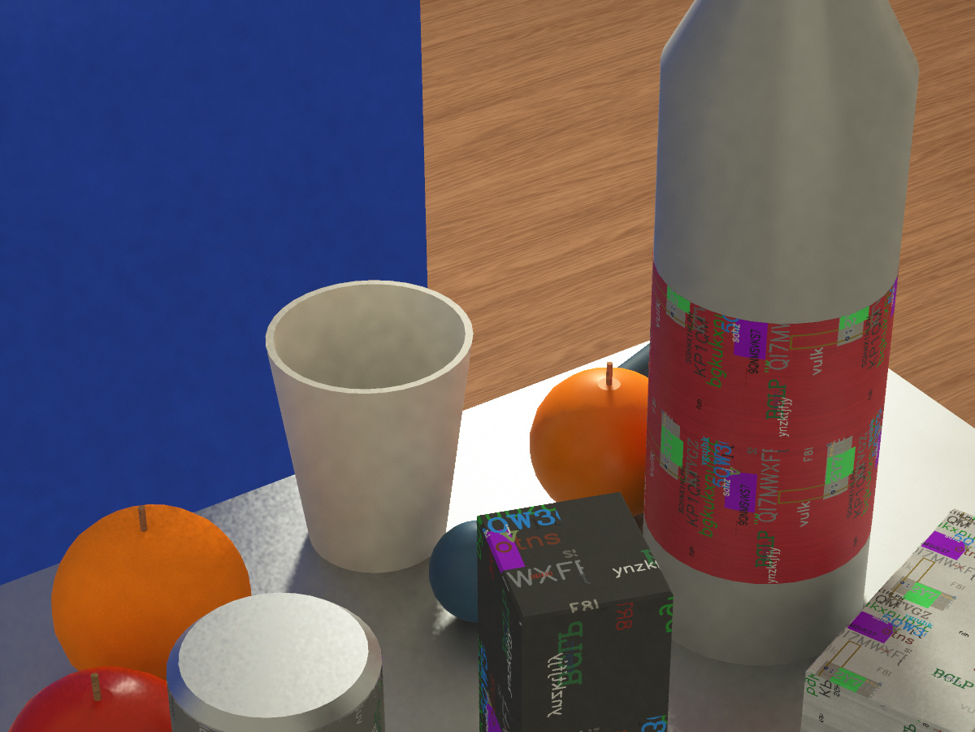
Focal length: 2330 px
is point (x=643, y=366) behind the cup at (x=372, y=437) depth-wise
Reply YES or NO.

YES

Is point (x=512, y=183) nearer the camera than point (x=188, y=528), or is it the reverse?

Of point (x=512, y=183) and point (x=188, y=528), the camera is closer to point (x=188, y=528).

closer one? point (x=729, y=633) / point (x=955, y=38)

Checking point (x=729, y=633) against point (x=955, y=38), the one with less depth is point (x=729, y=633).

